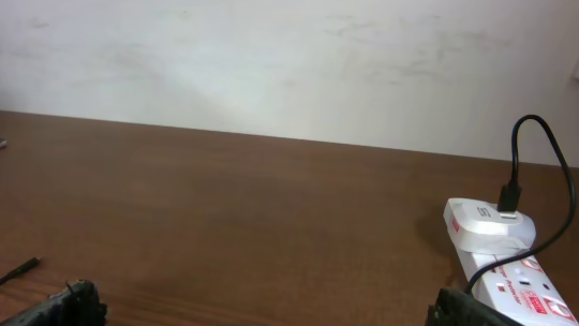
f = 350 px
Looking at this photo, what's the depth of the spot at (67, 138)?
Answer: about 59.1 centimeters
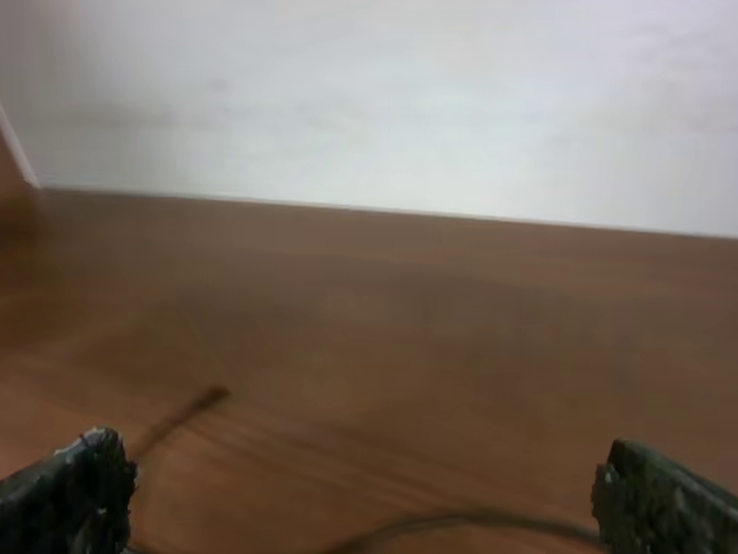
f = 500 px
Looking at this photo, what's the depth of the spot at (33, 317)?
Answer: about 52.6 centimeters
